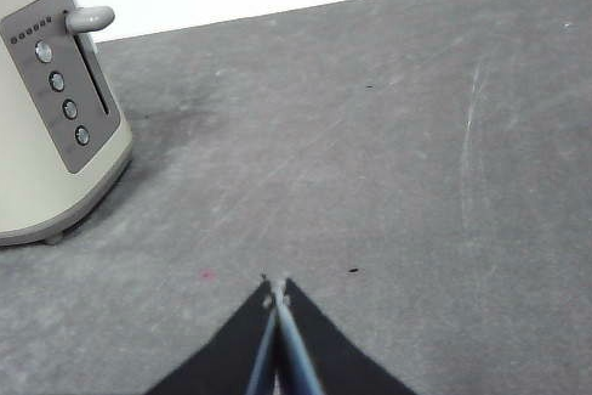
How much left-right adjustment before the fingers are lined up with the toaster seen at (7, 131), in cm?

left: 16.7 cm

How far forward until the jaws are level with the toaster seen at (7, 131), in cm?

22.6 cm

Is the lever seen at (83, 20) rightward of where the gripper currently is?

no

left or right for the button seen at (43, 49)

left

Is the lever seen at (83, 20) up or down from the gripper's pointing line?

up

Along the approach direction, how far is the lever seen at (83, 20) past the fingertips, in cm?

28.1 cm

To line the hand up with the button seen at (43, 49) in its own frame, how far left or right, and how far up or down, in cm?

left: 15.2 cm, then up: 2.7 cm

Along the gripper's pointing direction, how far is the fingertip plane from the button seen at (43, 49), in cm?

25.9 cm

